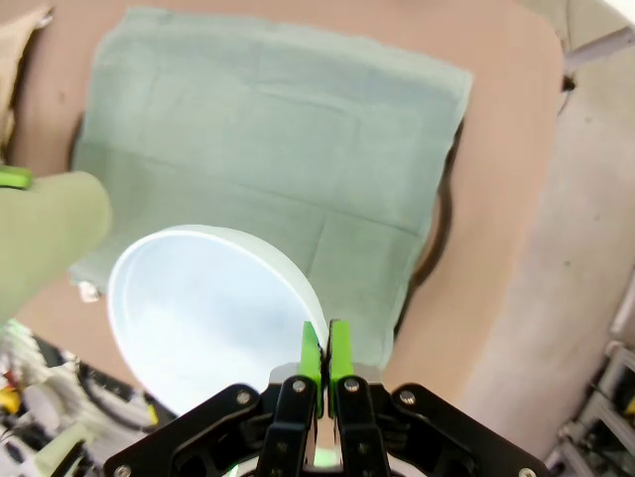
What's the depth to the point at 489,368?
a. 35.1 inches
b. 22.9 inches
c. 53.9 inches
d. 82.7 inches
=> c.
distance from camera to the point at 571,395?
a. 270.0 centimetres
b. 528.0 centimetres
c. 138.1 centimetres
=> c.
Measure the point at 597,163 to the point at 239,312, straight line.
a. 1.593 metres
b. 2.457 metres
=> a.
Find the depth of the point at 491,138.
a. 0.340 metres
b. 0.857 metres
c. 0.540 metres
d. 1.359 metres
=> a.
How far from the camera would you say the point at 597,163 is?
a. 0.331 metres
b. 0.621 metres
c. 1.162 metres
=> c.
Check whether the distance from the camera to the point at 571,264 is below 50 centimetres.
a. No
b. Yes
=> a.
